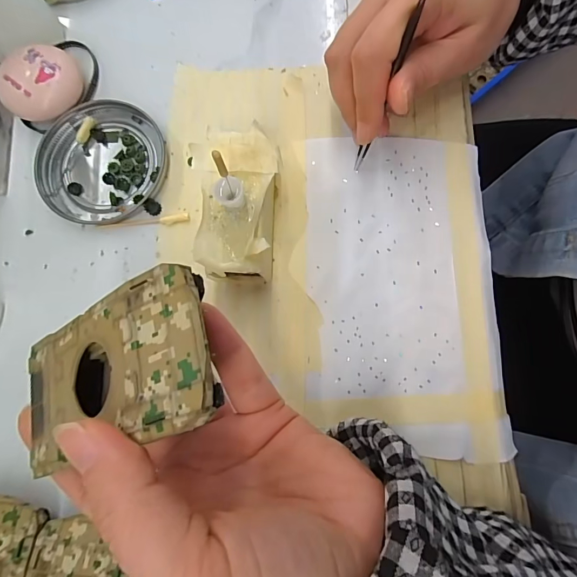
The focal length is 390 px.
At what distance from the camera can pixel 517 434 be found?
12.43 inches

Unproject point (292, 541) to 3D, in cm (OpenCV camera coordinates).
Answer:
(0.2, 7.2, 12.0)

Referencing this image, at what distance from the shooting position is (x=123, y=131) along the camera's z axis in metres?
0.256

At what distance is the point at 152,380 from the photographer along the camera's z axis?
0.122 metres

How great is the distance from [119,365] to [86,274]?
0.465 feet

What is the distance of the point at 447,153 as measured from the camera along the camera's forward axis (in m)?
0.227

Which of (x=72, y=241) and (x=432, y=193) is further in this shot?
(x=72, y=241)

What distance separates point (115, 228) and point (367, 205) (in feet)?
0.513

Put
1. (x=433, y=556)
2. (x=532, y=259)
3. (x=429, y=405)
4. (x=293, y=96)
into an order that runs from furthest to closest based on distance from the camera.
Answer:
(x=532, y=259) → (x=293, y=96) → (x=429, y=405) → (x=433, y=556)

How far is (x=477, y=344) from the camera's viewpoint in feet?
0.714

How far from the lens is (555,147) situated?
36.7 centimetres

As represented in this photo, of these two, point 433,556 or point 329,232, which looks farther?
point 329,232

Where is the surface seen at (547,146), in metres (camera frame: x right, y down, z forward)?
(0.272, -0.149, 0.370)

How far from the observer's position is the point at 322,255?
23.1 centimetres

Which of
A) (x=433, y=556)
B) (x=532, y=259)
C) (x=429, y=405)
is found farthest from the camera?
(x=532, y=259)

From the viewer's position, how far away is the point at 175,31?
258 millimetres

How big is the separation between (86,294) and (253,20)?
0.208 metres

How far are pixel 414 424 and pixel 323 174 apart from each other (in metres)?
0.154

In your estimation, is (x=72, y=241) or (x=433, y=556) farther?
(x=72, y=241)

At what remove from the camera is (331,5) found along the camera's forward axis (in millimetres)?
248

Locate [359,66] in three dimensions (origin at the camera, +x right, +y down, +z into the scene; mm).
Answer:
(34, -106, 174)

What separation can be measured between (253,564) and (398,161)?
0.681 ft

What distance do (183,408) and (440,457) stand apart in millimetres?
157
